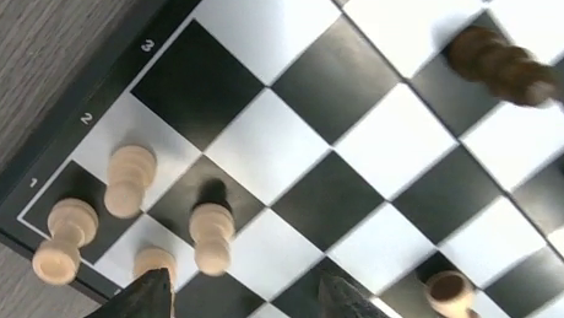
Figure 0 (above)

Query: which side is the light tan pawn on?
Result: left
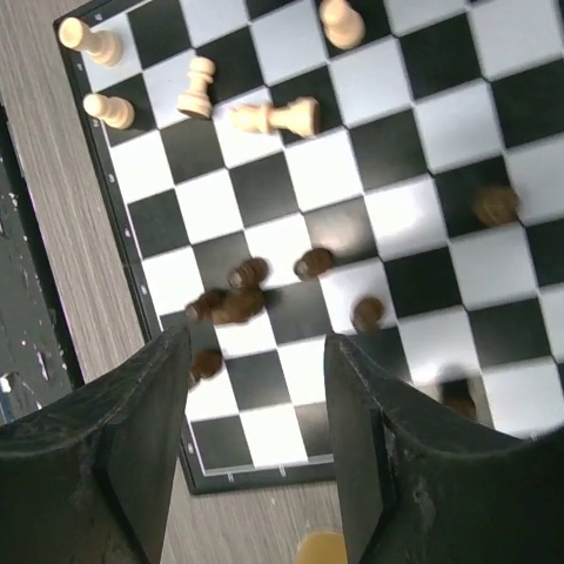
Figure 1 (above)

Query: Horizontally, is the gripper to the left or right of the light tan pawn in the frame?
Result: right
